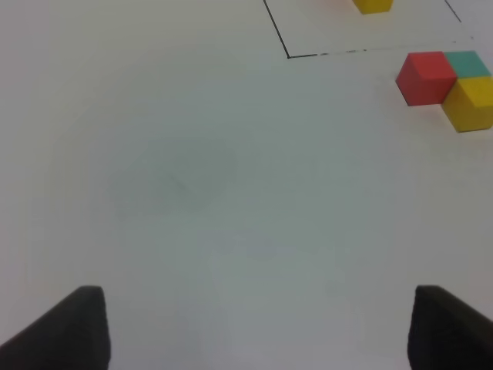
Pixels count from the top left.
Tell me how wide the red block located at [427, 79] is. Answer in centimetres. 5.9
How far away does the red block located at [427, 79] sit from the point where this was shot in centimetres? 45.4
